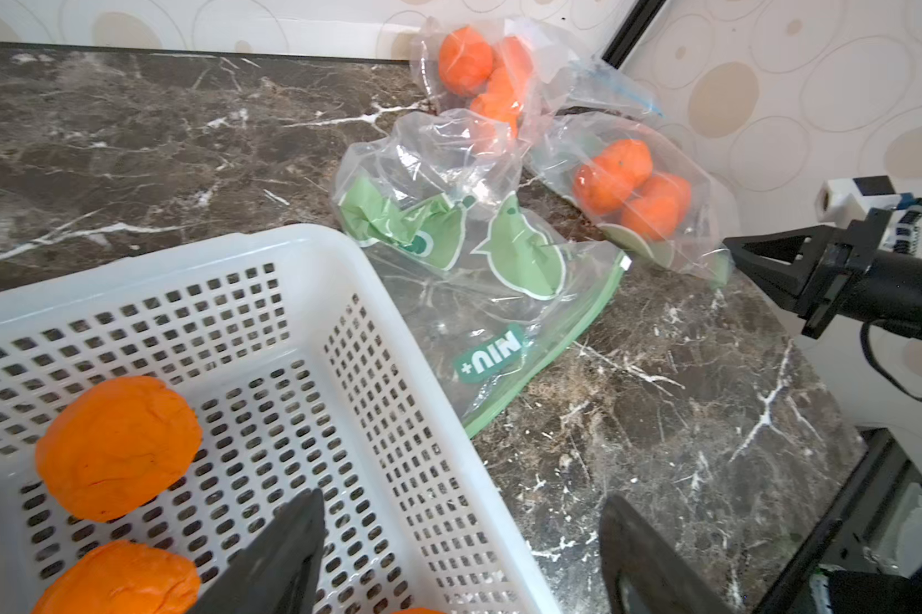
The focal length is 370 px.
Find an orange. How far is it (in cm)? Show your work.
Location: (118, 446)
Edge pixels: (78, 398), (156, 494)
Apparent size = √((156 − 78)² + (494 − 398)²) = 124 px
Real size ≈ 6.3 cm
Distance = focal length × real size ÷ apparent size = 370 × 6.3 ÷ 124 = 18.8 cm
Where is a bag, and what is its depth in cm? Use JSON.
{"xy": [500, 291], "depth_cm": 32.9}
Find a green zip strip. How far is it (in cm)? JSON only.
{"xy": [488, 411], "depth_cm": 31.4}
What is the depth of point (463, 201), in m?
0.382
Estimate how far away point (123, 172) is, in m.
0.324
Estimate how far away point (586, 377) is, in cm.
40.0
